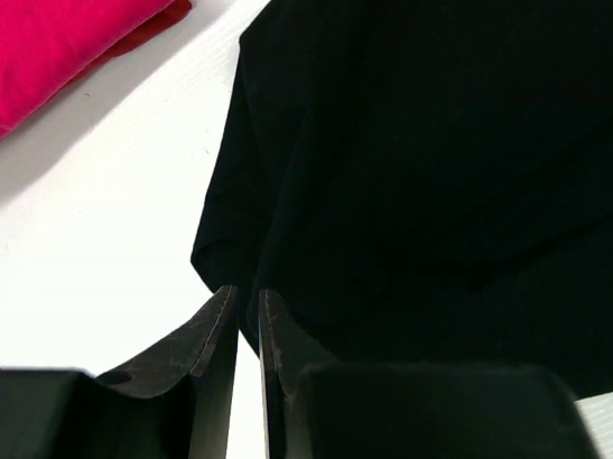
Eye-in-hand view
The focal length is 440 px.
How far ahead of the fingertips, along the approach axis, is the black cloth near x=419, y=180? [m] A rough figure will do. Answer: 0.08m
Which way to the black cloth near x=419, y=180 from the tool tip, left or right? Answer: right
